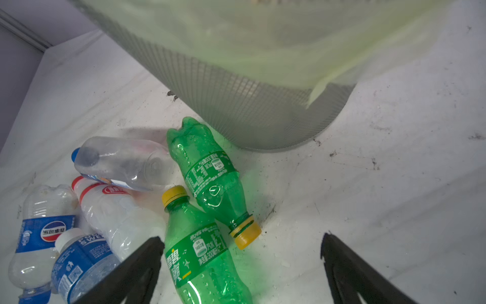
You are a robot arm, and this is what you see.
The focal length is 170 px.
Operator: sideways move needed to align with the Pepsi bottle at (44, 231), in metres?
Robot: left 0.29 m
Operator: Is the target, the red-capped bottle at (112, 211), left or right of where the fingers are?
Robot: left
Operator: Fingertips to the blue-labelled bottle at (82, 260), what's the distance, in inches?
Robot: 9 in
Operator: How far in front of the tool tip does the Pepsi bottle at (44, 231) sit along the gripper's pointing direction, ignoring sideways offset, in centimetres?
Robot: 11 cm
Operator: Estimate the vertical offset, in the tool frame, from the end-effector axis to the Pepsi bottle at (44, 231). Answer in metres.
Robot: down 0.12 m
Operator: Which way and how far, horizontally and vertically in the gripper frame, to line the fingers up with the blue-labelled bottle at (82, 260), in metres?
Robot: left 0.19 m and down 0.11 m
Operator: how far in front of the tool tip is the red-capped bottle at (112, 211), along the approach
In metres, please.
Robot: 0.09 m
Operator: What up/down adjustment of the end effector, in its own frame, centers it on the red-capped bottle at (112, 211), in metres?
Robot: down 0.07 m
